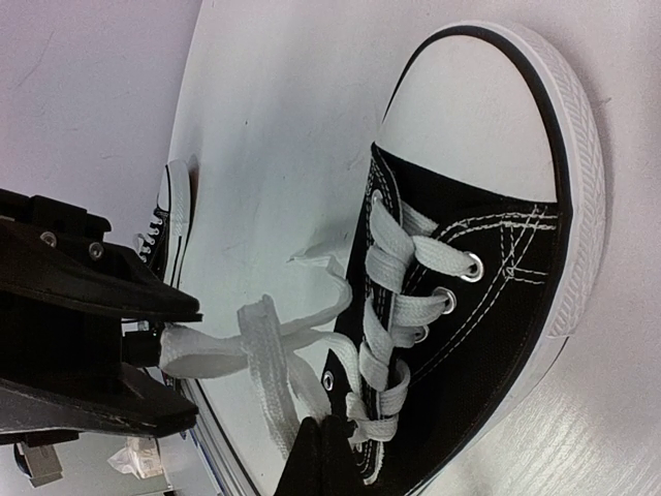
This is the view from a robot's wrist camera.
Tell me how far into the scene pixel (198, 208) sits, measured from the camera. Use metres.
Its depth is about 0.415 metres.
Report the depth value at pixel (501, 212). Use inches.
3.3 inches from the camera.
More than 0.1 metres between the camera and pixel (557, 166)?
no
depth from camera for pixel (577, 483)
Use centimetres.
Maybe 8.6 centimetres.
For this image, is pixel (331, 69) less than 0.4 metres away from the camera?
yes
